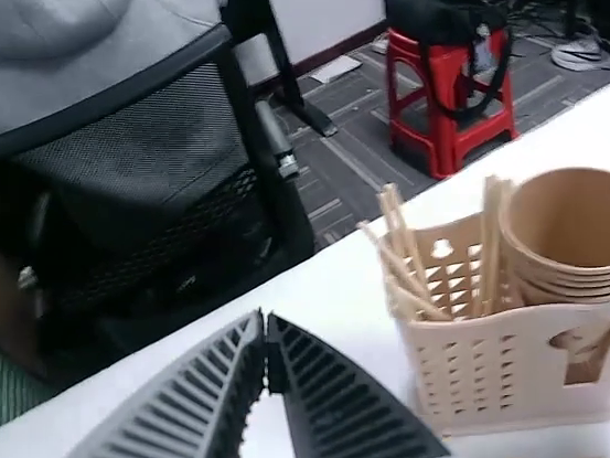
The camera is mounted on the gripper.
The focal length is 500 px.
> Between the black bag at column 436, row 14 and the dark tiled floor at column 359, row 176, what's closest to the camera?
The black bag.
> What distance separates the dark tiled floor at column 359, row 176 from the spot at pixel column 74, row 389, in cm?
130.4 cm.
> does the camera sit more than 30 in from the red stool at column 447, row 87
Yes.
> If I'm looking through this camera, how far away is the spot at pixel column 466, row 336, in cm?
28.0 cm.
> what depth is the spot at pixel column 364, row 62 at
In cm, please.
222.8 cm.
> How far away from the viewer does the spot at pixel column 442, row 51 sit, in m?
1.402 m.
